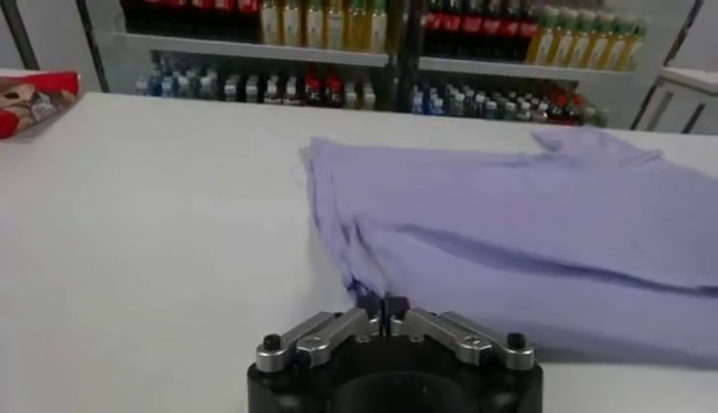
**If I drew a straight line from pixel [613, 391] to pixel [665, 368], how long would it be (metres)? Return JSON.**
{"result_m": 0.05}

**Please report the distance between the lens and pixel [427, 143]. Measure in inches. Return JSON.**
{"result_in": 20}

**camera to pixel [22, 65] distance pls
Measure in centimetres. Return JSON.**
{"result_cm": 172}

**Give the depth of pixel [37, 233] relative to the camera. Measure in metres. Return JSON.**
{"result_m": 0.29}

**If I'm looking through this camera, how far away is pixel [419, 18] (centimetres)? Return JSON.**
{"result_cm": 115}

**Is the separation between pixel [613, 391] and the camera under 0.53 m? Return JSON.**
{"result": true}

